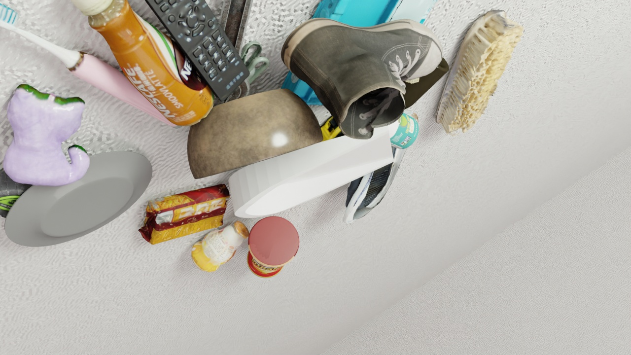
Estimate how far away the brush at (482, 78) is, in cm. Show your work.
Opposite edges: (504, 12), (446, 131)
Actual span across the line of sight: about 23.0 cm
Span in the image = sqrt((504 - 446)^2 + (131 - 12)^2) = 132 px
Focal length: about 450 px
Depth = focal length * actual span / span in the image = 450 * 23.0 / 132 = 78.4 cm
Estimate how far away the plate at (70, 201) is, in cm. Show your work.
Opposite edges: (7, 236), (151, 164)
Actual span across the line of sight: about 19.8 cm
Span in the image = sqrt((151 - 7)^2 + (236 - 164)^2) = 161 px
Depth = focal length * actual span / span in the image = 450 * 19.8 / 161 = 55.3 cm
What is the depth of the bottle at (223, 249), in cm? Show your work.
Opposite edges: (195, 264), (245, 225)
Actual span across the line of sight: about 11.4 cm
Span in the image = sqrt((245 - 195)^2 + (264 - 225)^2) = 63 px
Depth = focal length * actual span / span in the image = 450 * 11.4 / 63 = 81.4 cm
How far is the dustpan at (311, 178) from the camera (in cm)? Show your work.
Opposite edges: (231, 199), (391, 148)
Actual span across the line of sight: about 26.1 cm
Span in the image = sqrt((391 - 231)^2 + (199 - 148)^2) = 168 px
Depth = focal length * actual span / span in the image = 450 * 26.1 / 168 = 69.9 cm
